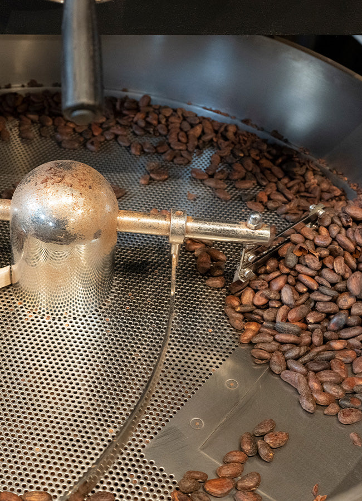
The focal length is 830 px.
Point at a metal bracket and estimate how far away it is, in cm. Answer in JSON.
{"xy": [264, 253], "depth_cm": 68.8}
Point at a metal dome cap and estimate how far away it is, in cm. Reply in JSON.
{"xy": [63, 237], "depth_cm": 60.7}
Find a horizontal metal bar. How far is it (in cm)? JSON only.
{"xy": [191, 228], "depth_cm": 63.1}
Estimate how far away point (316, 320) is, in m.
0.66
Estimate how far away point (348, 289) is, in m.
0.67
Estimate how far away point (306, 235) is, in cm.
70.8
